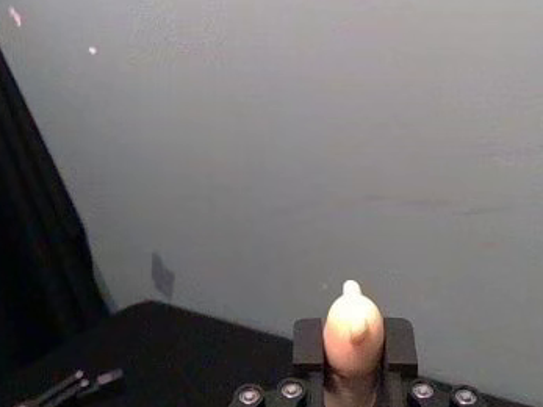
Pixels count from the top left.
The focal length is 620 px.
**how about the spot at pixel (210,273), is it farther than 500 mm from the camera
Write 1 for yes and 0 for no.**
1

**I need to know if the spot at pixel (305,310) is closer than 1000 mm to the camera. Write 1 for yes and 0 for no.**
1

**From the camera, how far is the spot at pixel (46,335)?**
About 1057 mm

**Is the spot at pixel (240,257) set back farther from the camera than the spot at pixel (168,262)? Write 1 for yes and 0 for no.**
0

